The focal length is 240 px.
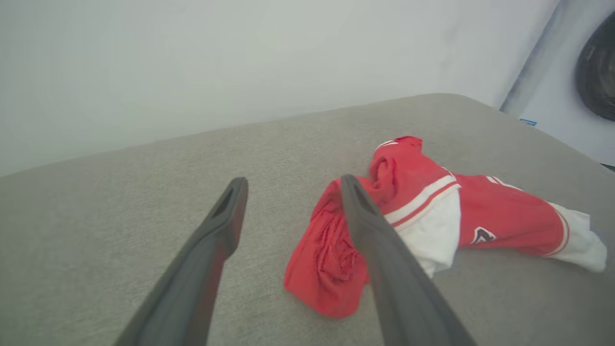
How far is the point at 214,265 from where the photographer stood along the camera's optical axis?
70 mm

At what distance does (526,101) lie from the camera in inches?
41.29

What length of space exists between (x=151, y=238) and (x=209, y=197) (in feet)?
0.244

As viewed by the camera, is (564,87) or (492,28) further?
(564,87)

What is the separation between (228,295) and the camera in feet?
0.675

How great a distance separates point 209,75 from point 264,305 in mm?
489

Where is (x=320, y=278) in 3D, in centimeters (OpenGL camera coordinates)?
(1.2, -9.1, -19.1)

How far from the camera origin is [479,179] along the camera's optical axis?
0.273 m

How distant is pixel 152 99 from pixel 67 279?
0.403m

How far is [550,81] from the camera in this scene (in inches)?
38.15

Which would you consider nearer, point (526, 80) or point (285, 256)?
point (285, 256)

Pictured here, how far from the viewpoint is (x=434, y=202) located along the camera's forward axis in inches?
7.98

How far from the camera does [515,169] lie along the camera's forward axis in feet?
1.176

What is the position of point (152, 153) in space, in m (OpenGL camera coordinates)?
(-0.246, 0.021, -0.374)

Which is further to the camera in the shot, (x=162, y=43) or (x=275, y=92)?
(x=275, y=92)

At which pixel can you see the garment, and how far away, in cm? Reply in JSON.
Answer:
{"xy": [499, 219], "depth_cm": 23.0}

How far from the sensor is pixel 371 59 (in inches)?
25.82

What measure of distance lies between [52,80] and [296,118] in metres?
0.471
